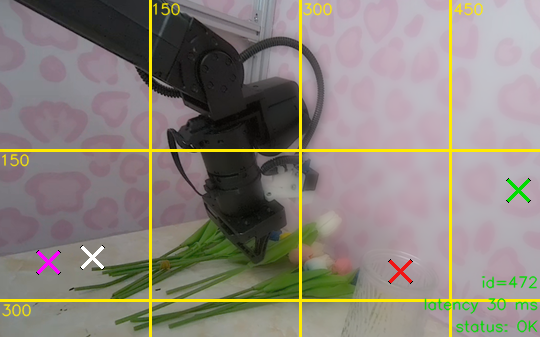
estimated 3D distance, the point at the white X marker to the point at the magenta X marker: 5.3 centimeters
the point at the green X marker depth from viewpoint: 45.8 centimeters
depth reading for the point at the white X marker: 61.4 centimeters
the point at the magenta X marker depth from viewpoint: 59.0 centimeters
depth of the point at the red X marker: 28.0 centimeters
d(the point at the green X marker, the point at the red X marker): 32.6 centimeters
